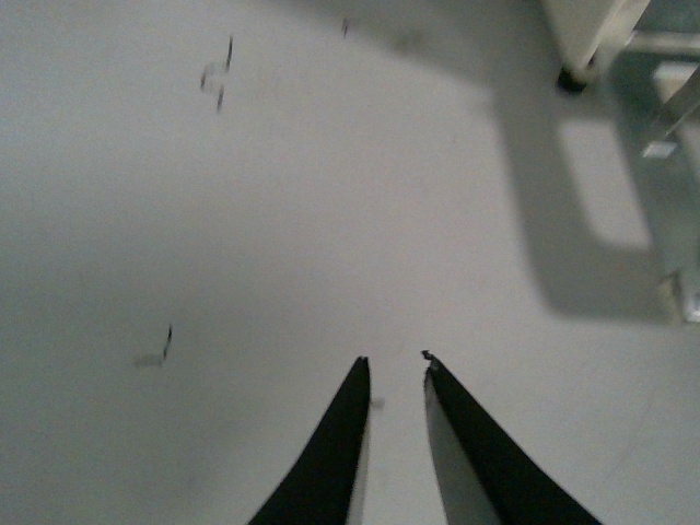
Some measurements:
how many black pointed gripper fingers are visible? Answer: two
please estimate depth for the spot at column 501, row 194
Use a full sentence. Answer: Relative to the camera, the spot at column 501, row 194 sits at a depth of 23.0 cm.
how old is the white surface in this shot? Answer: can't tell from a photo
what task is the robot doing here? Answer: not clear, gripper is empty over a mostly bare surface
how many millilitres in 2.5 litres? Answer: 2.5 litres is 2500 millilitres.
camera to the bare white table seen at column 329, row 219 distance pls
Use a full sentence. Answer: The bare white table seen at column 329, row 219 sits 21.7 cm from the camera.
Please tell me the depth of the spot at column 545, row 83 as seen from the camera. Use a full sentence. Answer: Relative to the camera, the spot at column 545, row 83 sits at a depth of 27.6 cm.
